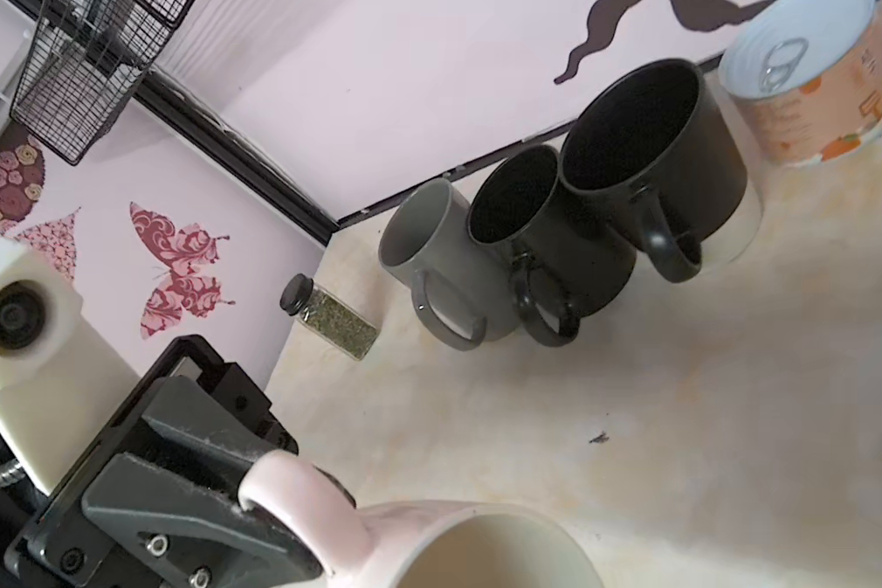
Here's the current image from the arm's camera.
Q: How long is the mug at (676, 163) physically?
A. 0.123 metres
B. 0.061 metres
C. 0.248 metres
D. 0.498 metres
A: A
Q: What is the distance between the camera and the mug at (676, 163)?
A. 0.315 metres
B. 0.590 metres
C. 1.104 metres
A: A
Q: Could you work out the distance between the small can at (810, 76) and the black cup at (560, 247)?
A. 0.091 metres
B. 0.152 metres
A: B
